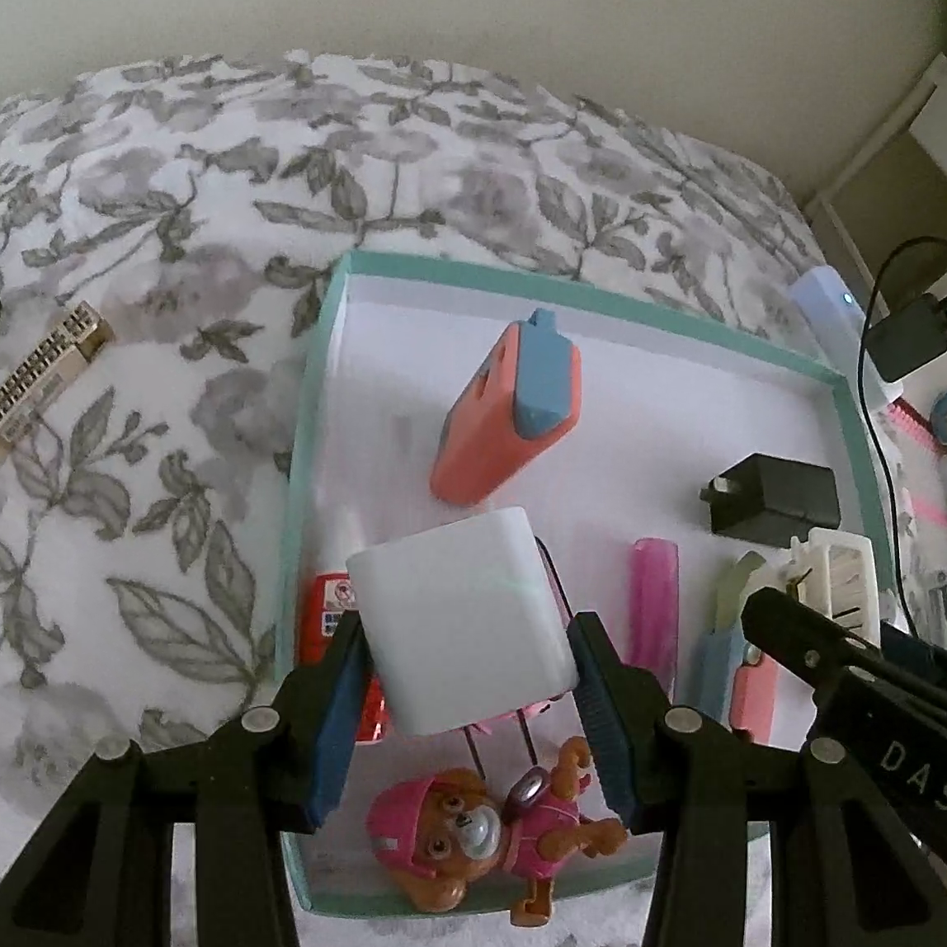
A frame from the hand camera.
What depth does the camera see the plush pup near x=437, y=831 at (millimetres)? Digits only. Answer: 120
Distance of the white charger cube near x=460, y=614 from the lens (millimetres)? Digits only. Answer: 101
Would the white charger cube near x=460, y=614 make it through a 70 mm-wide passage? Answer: Yes.
